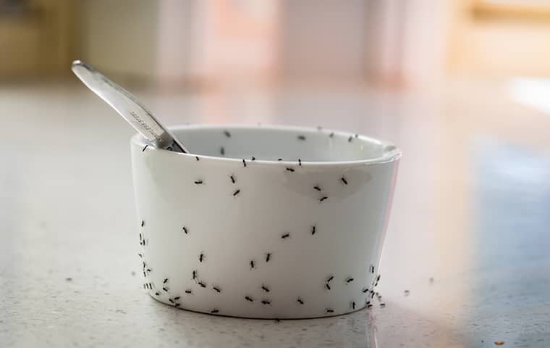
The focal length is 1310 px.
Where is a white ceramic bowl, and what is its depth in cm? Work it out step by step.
Position in the image: (263, 220)
Edge pixels: (140, 222), (387, 217)
Size in pixels = √((387 - 140)² + (222 - 217)²) = 247 px
Actual size ≈ 8.5 cm
Depth = focal length · actual size / size in pixels = 1310 · 8.5 / 247 = 45.1 cm
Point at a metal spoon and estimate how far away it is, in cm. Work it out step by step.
Position in the image: (128, 108)
Edge pixels: (73, 61), (186, 151)
Size in pixels = √((186 - 73)² + (151 - 61)²) = 144 px
Actual size ≈ 4.9 cm
Depth = focal length · actual size / size in pixels = 1310 · 4.9 / 144 = 44.6 cm
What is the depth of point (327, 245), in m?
0.450
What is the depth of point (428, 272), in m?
0.542
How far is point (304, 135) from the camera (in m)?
0.512
